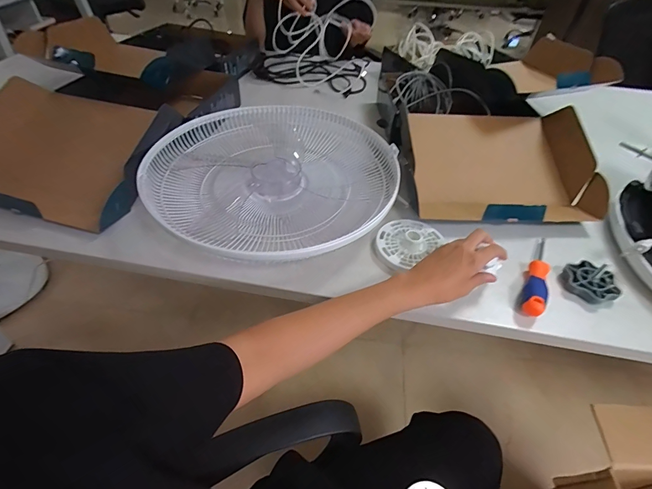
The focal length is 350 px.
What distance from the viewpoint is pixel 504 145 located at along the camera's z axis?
780 mm

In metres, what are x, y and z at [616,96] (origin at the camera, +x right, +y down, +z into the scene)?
(0.974, -0.497, 1.177)

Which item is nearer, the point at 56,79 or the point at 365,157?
the point at 365,157

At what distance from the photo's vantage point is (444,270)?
0.465 meters

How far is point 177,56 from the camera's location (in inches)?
32.63

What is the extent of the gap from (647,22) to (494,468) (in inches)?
63.55

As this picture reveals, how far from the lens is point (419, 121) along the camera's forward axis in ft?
2.399

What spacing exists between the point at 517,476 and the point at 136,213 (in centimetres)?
127.6

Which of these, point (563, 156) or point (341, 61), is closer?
point (563, 156)

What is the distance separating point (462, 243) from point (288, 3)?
901mm

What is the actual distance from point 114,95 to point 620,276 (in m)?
1.082

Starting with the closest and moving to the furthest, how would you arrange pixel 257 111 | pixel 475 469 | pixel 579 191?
1. pixel 475 469
2. pixel 579 191
3. pixel 257 111

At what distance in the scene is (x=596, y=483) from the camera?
0.621m

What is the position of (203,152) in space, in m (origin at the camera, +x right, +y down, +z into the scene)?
(-0.260, -0.196, 0.745)

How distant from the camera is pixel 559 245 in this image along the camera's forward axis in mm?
620

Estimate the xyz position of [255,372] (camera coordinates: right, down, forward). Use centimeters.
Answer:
(-7.9, 14.4, 39.6)

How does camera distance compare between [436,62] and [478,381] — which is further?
[478,381]

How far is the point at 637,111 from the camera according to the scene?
1145 mm

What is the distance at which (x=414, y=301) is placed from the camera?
463mm

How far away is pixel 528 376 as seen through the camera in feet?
4.434

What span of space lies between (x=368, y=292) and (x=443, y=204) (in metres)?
0.314

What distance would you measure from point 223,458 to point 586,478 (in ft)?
2.149

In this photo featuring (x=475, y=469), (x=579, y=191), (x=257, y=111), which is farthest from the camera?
(x=257, y=111)
